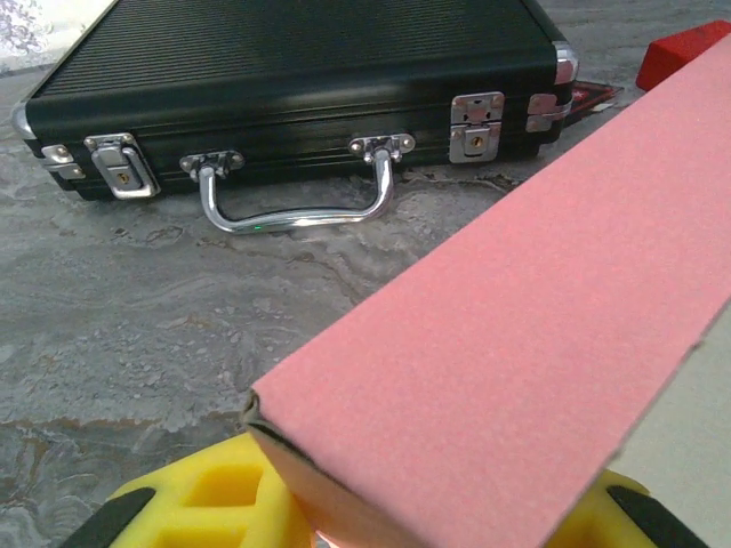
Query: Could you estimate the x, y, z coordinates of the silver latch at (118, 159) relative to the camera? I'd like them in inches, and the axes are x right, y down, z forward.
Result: (-5.3, -2.4, 9.4)
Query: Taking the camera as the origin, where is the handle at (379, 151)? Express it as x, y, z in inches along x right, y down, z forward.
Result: (0.2, -2.6, 9.3)
